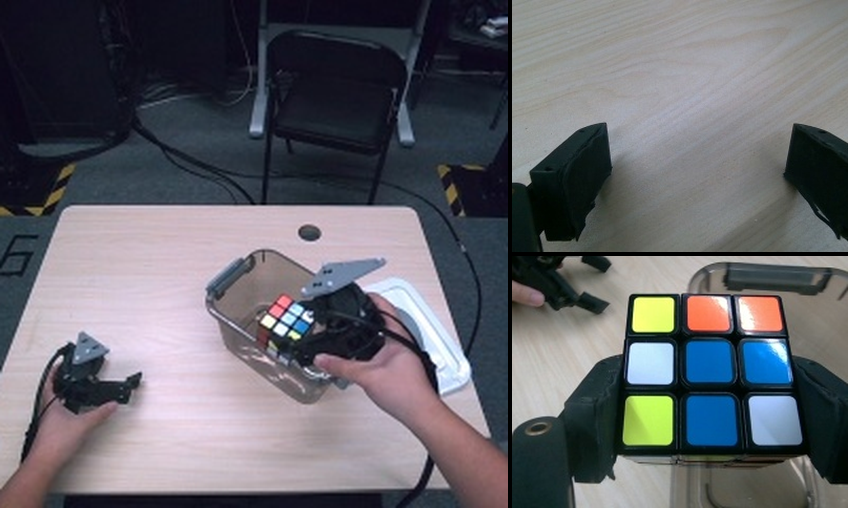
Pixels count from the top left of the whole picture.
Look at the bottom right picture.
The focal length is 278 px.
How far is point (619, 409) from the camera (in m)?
0.08
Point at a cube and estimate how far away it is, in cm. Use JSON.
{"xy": [711, 371], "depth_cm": 8.9}
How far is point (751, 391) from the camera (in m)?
0.09
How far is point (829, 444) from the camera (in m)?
0.07
